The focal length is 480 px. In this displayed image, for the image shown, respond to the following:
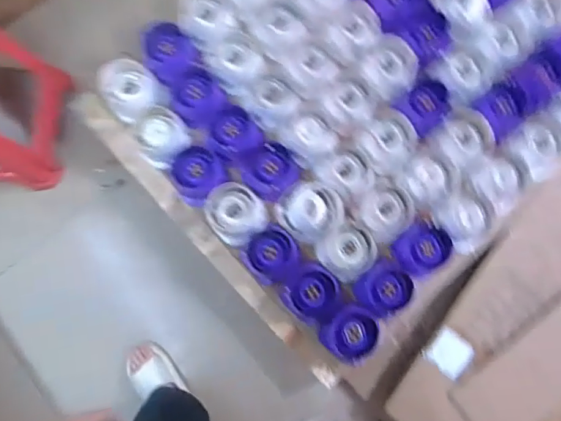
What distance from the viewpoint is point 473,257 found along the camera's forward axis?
119.5 cm

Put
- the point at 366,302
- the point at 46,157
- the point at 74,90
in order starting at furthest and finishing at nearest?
the point at 74,90, the point at 46,157, the point at 366,302

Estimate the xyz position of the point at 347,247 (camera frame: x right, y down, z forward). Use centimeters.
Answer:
(16.3, 9.0, 116.9)

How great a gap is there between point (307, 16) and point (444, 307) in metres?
0.848

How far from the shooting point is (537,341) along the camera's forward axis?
123.0 cm

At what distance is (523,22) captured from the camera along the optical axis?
120.1cm

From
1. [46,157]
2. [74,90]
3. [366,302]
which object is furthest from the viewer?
[74,90]

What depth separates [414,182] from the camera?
1198 millimetres

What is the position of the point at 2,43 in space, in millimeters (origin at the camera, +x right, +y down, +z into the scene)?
(-633, -380, 1125)

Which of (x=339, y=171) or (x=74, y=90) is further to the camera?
(x=74, y=90)

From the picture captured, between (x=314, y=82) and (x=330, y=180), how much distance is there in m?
0.259

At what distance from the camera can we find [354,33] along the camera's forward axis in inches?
48.28

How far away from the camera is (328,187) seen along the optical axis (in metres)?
1.194

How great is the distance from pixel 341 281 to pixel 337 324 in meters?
0.103

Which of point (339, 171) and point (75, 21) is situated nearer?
point (339, 171)

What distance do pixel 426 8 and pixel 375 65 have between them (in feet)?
0.713

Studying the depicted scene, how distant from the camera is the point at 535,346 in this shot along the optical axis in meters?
1.236

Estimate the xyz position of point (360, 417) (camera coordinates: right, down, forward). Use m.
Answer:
(0.206, 0.534, 1.235)

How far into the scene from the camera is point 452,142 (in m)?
1.201

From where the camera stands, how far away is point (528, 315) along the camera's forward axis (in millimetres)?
1201

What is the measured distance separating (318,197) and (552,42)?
0.749 metres

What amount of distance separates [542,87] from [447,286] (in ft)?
1.874

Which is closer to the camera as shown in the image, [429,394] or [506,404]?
[429,394]
